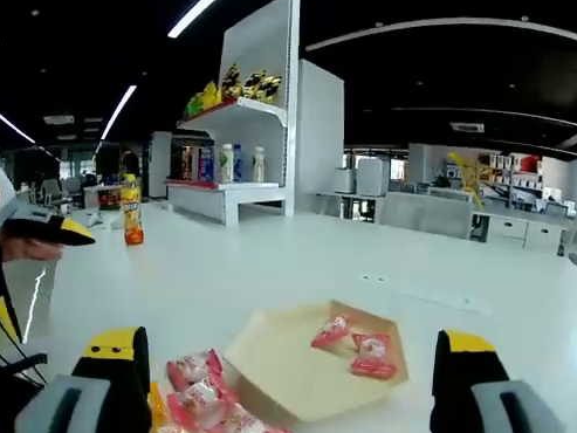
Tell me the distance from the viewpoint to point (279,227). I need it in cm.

96.7 cm.

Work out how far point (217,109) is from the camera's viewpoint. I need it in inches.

40.4 in.

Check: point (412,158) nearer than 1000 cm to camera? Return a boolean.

True

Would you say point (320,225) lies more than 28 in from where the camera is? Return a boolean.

True

